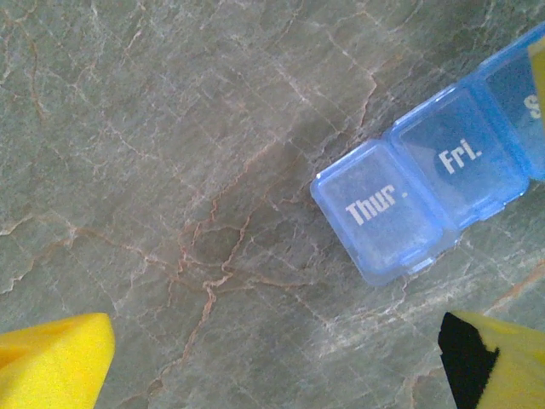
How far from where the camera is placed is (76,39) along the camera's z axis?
0.440 ft

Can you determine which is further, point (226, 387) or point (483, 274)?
point (226, 387)

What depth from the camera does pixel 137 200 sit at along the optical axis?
0.142 m

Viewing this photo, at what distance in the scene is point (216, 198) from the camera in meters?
0.137

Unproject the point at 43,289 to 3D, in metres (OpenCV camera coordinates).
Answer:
(-0.106, 0.040, 0.156)

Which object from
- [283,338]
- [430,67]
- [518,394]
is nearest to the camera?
[518,394]

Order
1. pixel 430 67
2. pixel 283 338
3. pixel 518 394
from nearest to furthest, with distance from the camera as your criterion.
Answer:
pixel 518 394 < pixel 430 67 < pixel 283 338

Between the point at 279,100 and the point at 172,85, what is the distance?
43 mm

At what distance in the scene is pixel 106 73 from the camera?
135mm

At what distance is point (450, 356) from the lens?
85mm

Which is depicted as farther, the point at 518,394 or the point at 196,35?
the point at 196,35

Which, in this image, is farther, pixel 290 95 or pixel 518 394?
pixel 290 95

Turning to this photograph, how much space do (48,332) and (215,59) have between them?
104mm

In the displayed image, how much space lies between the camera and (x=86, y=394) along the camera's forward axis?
0.084 metres

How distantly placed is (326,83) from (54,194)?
126 millimetres

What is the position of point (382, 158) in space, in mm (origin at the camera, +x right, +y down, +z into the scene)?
(36, -15, 106)

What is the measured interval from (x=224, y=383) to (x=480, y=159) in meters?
0.137

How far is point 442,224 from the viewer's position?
0.106m

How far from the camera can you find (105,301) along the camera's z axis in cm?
15.3

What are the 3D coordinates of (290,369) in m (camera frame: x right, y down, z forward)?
(0.010, 0.072, 0.146)

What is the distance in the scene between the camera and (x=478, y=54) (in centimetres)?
11.6

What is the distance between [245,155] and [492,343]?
0.098 meters

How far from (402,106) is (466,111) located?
2.5 cm
